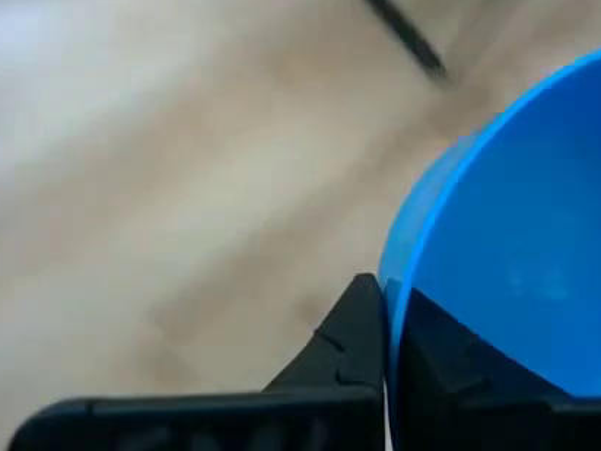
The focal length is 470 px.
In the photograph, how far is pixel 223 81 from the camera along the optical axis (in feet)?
0.912

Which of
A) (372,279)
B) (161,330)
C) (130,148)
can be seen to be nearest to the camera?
(372,279)

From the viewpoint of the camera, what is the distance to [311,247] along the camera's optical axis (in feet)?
0.852

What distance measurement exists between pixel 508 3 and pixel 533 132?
0.267 m

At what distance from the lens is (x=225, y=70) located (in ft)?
0.917

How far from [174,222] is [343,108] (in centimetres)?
11.9

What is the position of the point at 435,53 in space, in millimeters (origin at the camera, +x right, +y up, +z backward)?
(90, 115, -306)

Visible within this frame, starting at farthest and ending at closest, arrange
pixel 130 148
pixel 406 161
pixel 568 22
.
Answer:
1. pixel 568 22
2. pixel 406 161
3. pixel 130 148

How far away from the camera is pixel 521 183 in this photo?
12.5cm

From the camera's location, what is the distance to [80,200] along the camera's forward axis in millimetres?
249

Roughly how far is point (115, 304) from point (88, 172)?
0.229 feet

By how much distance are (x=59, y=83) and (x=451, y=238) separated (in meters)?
0.233

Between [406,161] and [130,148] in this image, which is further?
[406,161]

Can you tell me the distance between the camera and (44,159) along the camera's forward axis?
0.251m

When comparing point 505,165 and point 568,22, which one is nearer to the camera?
point 505,165

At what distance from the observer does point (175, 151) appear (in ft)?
0.862

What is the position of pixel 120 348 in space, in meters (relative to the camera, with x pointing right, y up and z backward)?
(-0.085, -0.058, -0.234)

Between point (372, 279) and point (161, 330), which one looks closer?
point (372, 279)

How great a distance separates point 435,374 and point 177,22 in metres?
0.275

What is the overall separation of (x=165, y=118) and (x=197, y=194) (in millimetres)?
47

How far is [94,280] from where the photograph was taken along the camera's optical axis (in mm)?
240

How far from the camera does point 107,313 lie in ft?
0.777

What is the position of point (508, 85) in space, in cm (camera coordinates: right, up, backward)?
(14.3, 9.6, -30.9)
